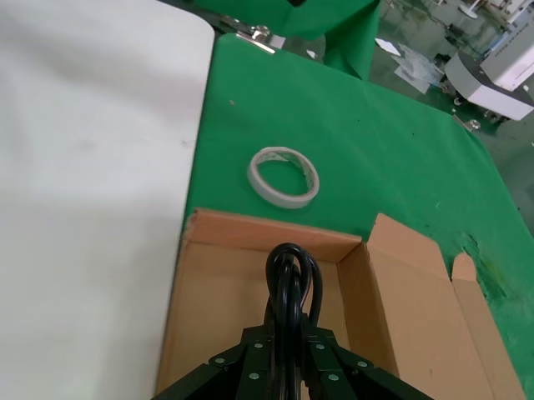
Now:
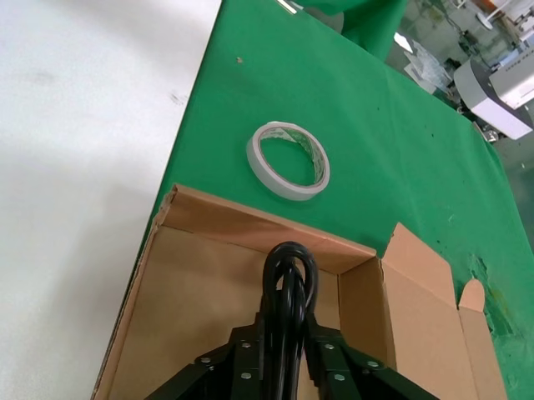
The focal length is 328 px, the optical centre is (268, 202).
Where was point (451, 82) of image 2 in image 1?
[443, 76]
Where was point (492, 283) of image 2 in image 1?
[484, 255]
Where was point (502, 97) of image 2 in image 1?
[497, 81]
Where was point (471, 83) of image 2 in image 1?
[462, 74]
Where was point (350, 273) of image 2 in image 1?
[345, 260]
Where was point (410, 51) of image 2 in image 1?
[398, 54]
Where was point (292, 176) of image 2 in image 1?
[288, 189]
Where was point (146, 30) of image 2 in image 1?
[155, 93]
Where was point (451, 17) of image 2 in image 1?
[434, 14]
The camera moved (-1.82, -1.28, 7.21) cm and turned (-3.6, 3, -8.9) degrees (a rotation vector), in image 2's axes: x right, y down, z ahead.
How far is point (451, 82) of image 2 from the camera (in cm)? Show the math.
In image 1: (443, 76)
Lens distortion: small
Without the rotation = (443, 76) rotated by (3.6, -3, 8.9) degrees = (444, 83)
Parallax in x = 444 − 451 = -7 px, too small to triangulate
Estimated depth ≈ 300.4 cm
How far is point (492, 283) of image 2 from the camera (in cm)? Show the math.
In image 1: (484, 255)
Lens distortion: small
Without the rotation = (484, 255) rotated by (3.6, -3, 8.9) degrees = (449, 263)
Parallax in x = 449 − 492 = -43 px
Pixels from centre = 449 − 268 = 181 px
Depth = (focal length × move right − pixels from centre × move ahead) / parallax = (328 × (-1.82) − 181 × 7.21) / (-43) = (-596.96 − 1305.01) / (-43) = -1901.97 / (-43) = 44.2 cm
